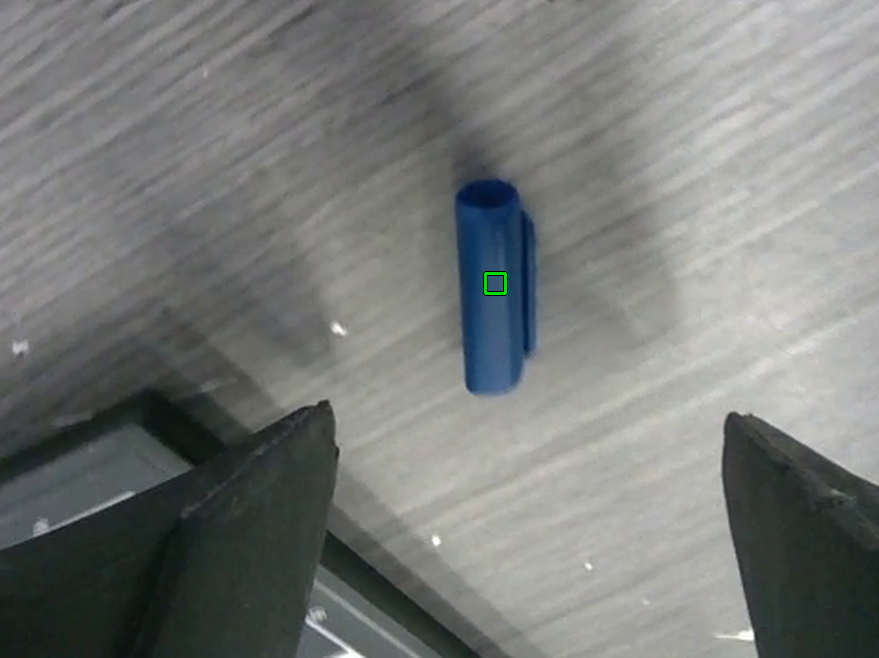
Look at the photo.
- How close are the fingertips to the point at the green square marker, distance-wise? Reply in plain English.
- Straight-line range from the fingertips to the point at the green square marker: 3 centimetres.
